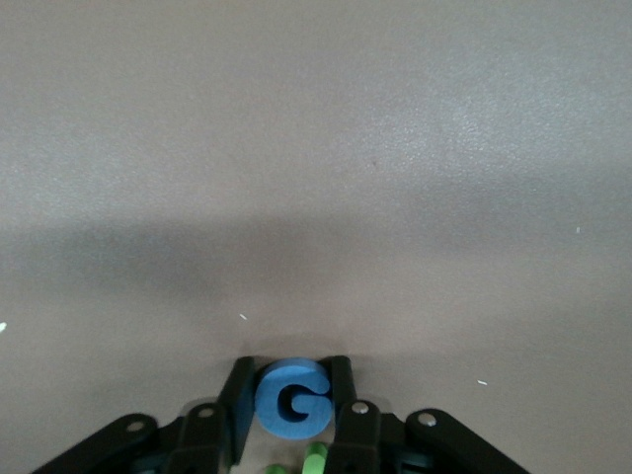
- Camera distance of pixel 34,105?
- 147 mm
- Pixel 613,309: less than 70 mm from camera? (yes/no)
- no
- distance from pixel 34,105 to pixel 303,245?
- 118 mm
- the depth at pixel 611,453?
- 160 mm
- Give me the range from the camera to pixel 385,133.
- 147 mm
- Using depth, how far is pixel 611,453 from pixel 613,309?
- 62 mm
